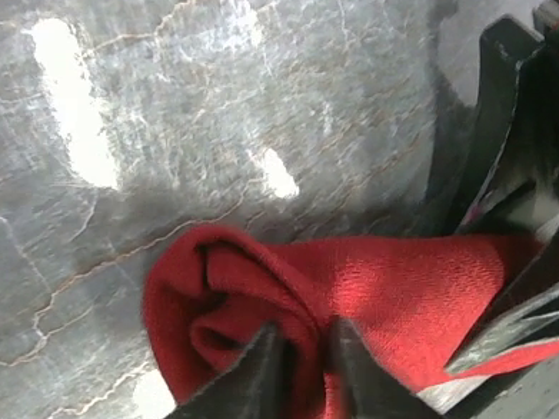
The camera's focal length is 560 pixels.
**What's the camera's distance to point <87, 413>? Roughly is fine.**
0.16 metres

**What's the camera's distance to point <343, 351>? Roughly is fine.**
0.11 metres

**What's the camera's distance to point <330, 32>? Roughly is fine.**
0.17 metres

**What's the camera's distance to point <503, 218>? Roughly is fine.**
0.21 metres

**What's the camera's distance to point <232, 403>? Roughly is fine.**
0.09 metres

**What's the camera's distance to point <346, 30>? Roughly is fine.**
0.18 metres

